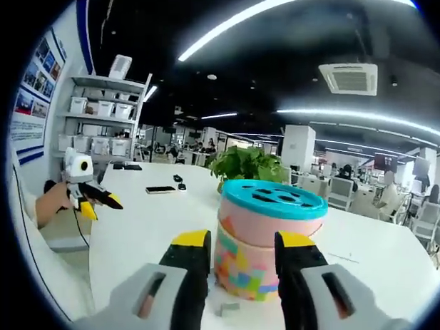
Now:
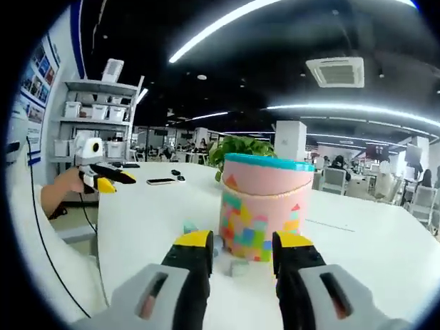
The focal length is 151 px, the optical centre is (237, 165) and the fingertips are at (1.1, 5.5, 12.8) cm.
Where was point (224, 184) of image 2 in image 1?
[220, 223]
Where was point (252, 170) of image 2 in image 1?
[253, 216]
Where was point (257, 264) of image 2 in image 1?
[252, 304]
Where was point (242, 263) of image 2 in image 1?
[233, 307]
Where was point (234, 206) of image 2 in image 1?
[229, 249]
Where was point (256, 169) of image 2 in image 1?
[257, 215]
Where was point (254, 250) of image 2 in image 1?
[249, 292]
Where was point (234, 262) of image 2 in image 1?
[224, 306]
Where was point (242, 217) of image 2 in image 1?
[237, 262]
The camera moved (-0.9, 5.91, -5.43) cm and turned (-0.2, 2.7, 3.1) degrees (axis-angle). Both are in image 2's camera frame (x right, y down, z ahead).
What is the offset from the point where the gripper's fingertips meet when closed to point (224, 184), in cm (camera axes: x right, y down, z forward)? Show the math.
Same point in image 1: (220, 223)
Lens distortion: small
Without the rotation = (220, 223) rotated by (0.2, -2.7, -3.1) degrees = (216, 224)
Disparity in y = 224 - 184 = 40 px
Pixels from centre = 224 - 165 = 59 px
Depth = (focal length · move down - pixels from centre · move ahead) / disparity = (151 · 5.91 - 59 · (-5.43)) / 40 = (892.41 - (-320.37)) / 40 = 1212.78 / 40 = 30.3 cm
Right of the camera = (x - centre x) · depth / focal length = (224 - 237) · 30.3 / 151 = -2.6 cm
Down from the camera = (y - centre y) · depth / focal length = (184 - 165) · 30.3 / 151 = 3.8 cm
From the fingertips = (right, down, depth) - fingertips = (-2.6, 3.8, 30.3) - (1.1, 5.5, 12.8) = (-3.7, -1.7, 17.5) cm
Between the fingers? no
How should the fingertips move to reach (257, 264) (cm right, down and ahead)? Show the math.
Same point in image 1: (252, 304)
Lens distortion: too large to triangulate
Depth ≈ 23.9 cm
Right of the camera ≈ 3.8 cm
Down from the camera ≈ 19.0 cm
From the fingertips = (right, down, depth) - fingertips = (3.8, 19.0, 23.9) - (1.1, 5.5, 12.8) = (2.7, 13.5, 11.1) cm
Between the fingers? no
